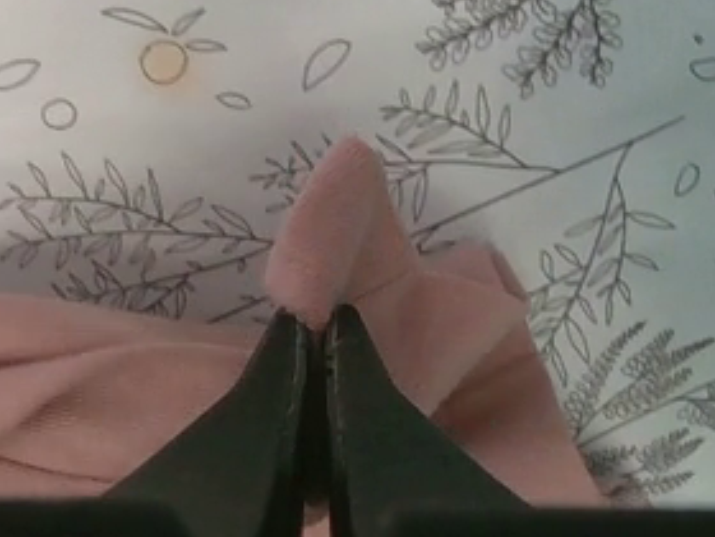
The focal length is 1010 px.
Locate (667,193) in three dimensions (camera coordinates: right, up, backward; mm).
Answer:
(57, 14, -187)

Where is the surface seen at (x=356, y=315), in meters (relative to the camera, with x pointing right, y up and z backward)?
(0.000, -0.006, -0.142)

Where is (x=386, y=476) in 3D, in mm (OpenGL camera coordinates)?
(2, -17, -86)

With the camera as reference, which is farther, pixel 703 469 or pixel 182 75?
pixel 703 469

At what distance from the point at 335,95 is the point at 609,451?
90 millimetres

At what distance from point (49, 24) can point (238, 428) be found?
10.9 centimetres

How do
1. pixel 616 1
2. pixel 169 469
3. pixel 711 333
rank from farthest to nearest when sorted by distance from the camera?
1. pixel 711 333
2. pixel 616 1
3. pixel 169 469

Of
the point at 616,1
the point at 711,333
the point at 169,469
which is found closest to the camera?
the point at 169,469

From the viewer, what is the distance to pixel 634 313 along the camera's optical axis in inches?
7.69

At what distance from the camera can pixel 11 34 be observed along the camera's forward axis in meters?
0.18

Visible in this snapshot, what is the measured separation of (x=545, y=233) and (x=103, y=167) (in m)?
0.08

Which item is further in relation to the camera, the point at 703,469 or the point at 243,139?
the point at 703,469

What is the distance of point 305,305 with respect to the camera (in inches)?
5.83

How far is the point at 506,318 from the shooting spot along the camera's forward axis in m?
0.19

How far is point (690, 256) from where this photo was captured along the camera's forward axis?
7.53 inches

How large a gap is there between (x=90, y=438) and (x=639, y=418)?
10.7 cm

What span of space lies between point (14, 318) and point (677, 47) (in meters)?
0.13

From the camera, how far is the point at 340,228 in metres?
0.15

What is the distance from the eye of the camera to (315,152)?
0.608 ft

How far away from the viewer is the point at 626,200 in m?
0.19

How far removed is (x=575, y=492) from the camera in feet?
0.65

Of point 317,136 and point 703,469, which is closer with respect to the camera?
point 317,136

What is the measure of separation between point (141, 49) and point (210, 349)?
5.6 cm
